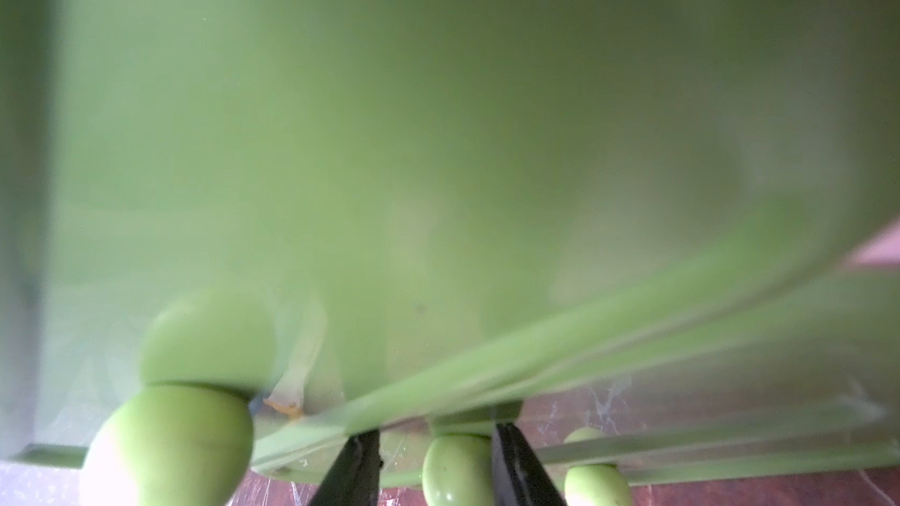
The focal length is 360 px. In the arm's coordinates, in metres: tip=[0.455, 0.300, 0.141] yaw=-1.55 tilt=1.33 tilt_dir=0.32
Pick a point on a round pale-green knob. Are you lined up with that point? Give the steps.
Round pale-green knob: at (454, 503)
Where the gripper would land if lowered straight down: (599, 479)
Gap right in the image ≈ -0.003 m
Gap up in the image ≈ -0.012 m
Image right, in the arm's axes = (cos(yaw), sin(yaw)) = (cos(-1.55), sin(-1.55)) = (0.021, -1.000)
Image up, in the arm's axes = (-sin(yaw), cos(yaw)) = (1.000, 0.021)
Move = gap right × image right + gap up × image up = -0.003 × (0.021, -1.000) + (-0.012) × (1.000, 0.021) = (-0.012, 0.003) m
Goal = tip + move = (0.455, 0.300) + (-0.012, 0.003) = (0.443, 0.303) m
Length of the move = √((-0.012)² + 0.003²) = 0.012 m
Lined up (within 0.02 m)? 0.012 < 0.02, so yes
